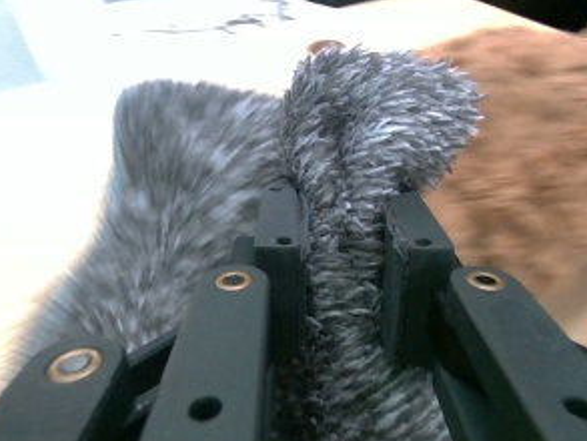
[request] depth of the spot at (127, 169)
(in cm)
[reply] 12.4
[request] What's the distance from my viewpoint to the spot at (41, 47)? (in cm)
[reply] 154.8
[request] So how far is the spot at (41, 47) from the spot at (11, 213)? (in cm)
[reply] 155.3
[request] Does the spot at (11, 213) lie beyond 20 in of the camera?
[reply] no
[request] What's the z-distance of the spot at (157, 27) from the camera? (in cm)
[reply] 201.1
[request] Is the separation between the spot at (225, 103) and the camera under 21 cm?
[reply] yes
